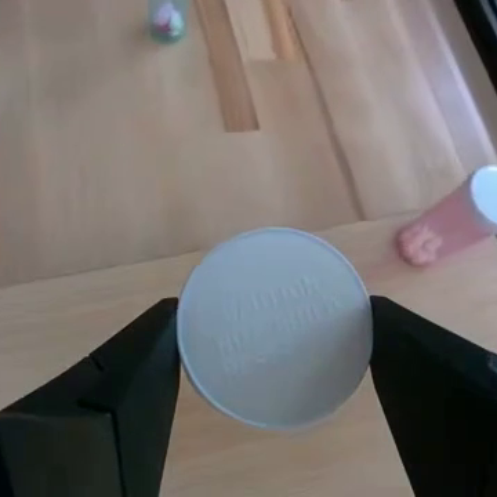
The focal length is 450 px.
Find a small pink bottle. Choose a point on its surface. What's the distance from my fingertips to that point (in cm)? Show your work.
Where the fingertips would meet: at (284, 322), depth ≈ 10.9 cm
Small pink bottle: at (488, 207), depth ≈ 16.4 cm
Forward = object depth - fingertip depth = 16.4 - 10.9 = 5.5 cm
Right of the fingertips ≈ 8.0 cm
Down from the fingertips ≈ -3.2 cm
Distance = √(forward² + right² + down²) = √(5.5² + 8.0² + (-3.2)²) = 10.2 cm
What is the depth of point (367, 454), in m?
0.19
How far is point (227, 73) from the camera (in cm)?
29.2
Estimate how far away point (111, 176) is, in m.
0.26
